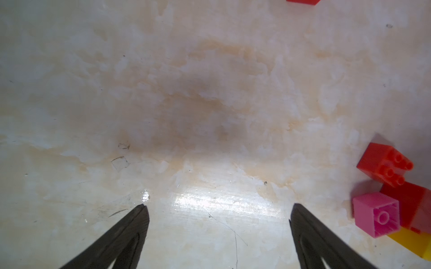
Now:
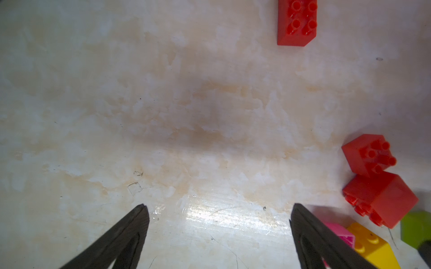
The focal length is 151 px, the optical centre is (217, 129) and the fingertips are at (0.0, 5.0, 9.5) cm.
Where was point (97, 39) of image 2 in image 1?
out of view
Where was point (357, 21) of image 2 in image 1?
out of view
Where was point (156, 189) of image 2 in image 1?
[146, 164]
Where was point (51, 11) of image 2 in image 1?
out of view
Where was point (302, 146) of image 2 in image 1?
[306, 117]
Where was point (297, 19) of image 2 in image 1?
out of view
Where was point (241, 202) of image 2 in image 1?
[242, 177]
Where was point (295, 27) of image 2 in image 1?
out of view
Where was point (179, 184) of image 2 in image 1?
[173, 159]
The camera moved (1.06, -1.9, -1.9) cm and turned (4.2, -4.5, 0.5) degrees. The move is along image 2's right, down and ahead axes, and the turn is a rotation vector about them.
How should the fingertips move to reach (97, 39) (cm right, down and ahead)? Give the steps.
Same point in image 1: out of view, so can't triangulate
Depth ~ 15.8 cm
Right of the camera ~ -12.6 cm
Down from the camera ~ -8.8 cm
Offset = (right, down, depth) - fingertips = (-12.6, -8.8, 15.8) - (0.0, 5.0, 9.5) = (-12.6, -13.8, 6.3) cm
Is that point where the fingertips would close? no
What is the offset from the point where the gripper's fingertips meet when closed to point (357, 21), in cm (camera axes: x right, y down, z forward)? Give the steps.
Same point in image 1: out of view, so can't triangulate
Depth ~ 17.2 cm
Right of the camera ~ 16.1 cm
Down from the camera ~ -11.5 cm
Offset = (right, down, depth) - fingertips = (16.1, -11.5, 17.2) - (0.0, 5.0, 9.5) = (16.1, -16.5, 7.7) cm
Is that point where the fingertips would close? no
